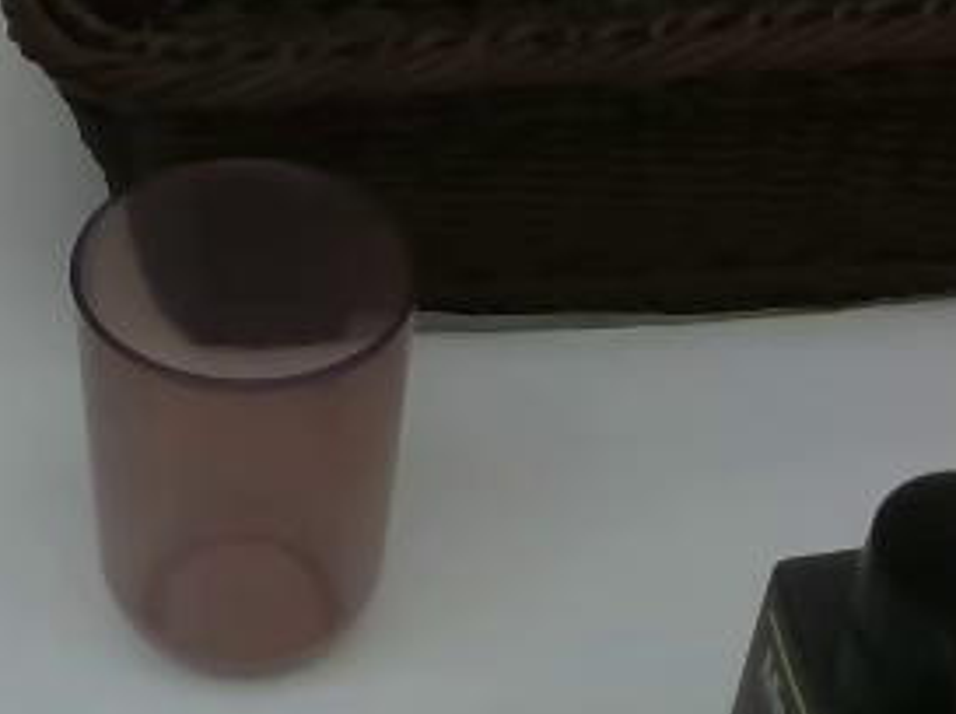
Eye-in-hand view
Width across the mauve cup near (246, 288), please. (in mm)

My estimate is 63 millimeters.

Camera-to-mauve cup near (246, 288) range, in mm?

Close to 438 millimeters.

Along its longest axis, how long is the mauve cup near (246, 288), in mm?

About 108 millimeters.

